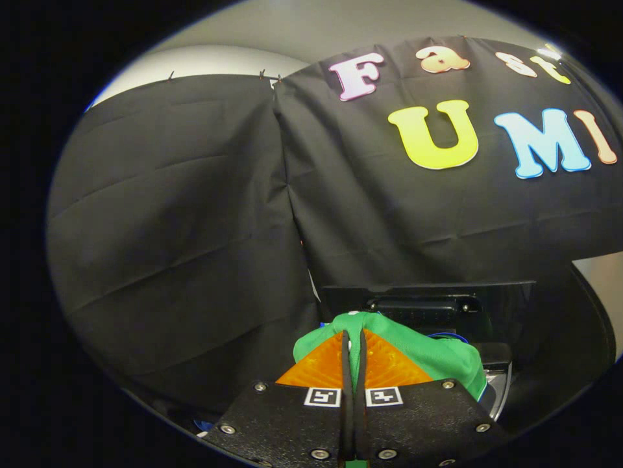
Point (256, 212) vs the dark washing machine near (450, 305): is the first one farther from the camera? Yes
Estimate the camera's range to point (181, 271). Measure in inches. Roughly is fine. 24 in
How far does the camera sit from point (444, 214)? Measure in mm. 628 mm
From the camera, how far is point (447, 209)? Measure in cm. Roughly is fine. 62 cm
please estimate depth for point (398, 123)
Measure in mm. 670 mm
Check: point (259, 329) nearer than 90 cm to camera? Yes
